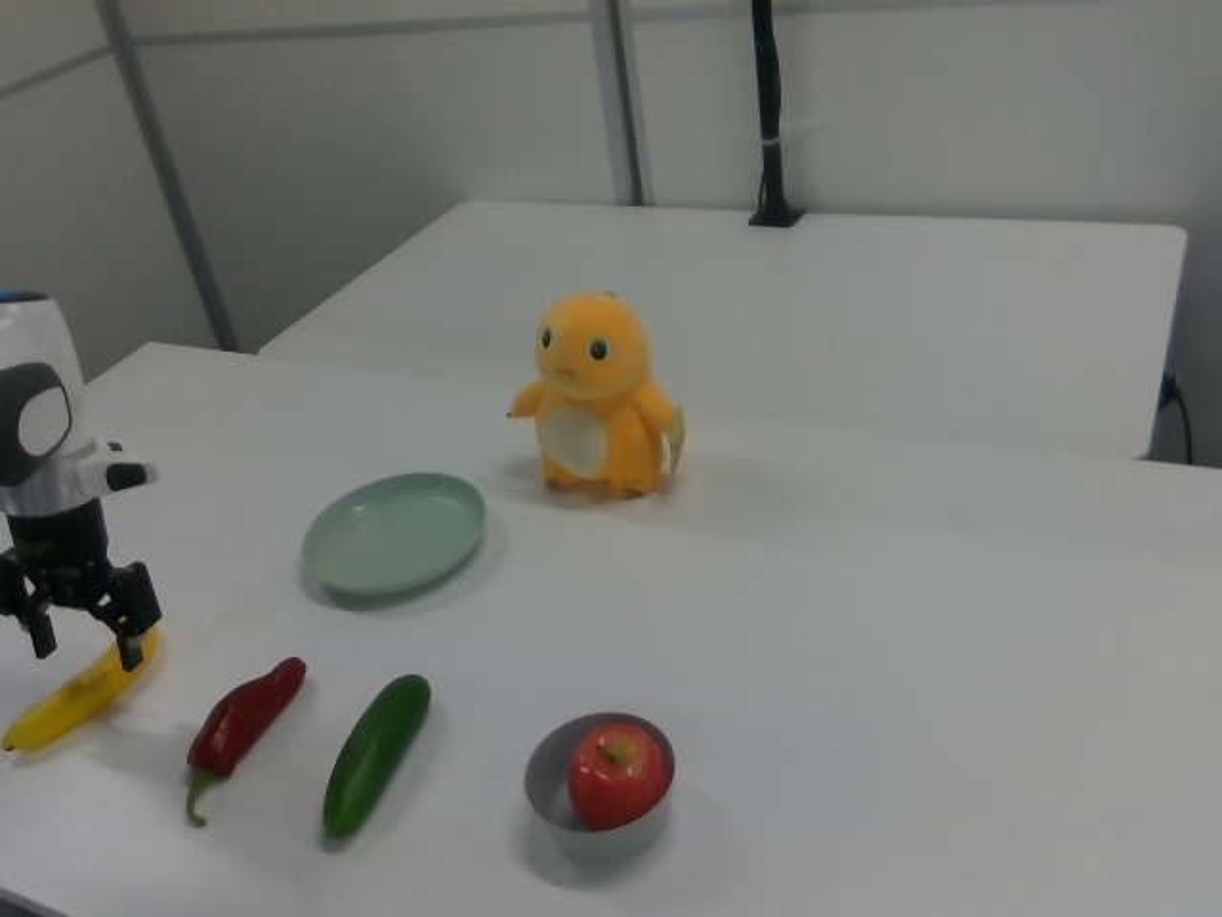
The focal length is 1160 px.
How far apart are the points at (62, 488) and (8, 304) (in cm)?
15.7
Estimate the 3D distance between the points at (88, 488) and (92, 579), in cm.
9.1
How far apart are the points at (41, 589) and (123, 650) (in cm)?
8.8
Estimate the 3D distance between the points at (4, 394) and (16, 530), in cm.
17.7
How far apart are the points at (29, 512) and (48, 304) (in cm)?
17.4
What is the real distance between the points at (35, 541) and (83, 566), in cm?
4.7
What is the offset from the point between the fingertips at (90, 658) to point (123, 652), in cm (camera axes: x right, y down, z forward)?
4.2, -1.0, -2.9
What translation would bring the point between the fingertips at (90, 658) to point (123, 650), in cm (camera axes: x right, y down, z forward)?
4.3, -1.2, -3.0
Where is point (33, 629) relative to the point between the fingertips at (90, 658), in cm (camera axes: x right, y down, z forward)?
-4.7, -2.8, -1.3
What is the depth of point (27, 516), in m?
0.994
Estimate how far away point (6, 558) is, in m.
1.039
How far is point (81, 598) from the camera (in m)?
1.020
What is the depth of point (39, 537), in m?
0.978
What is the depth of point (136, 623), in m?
1.023
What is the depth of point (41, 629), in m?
1.067
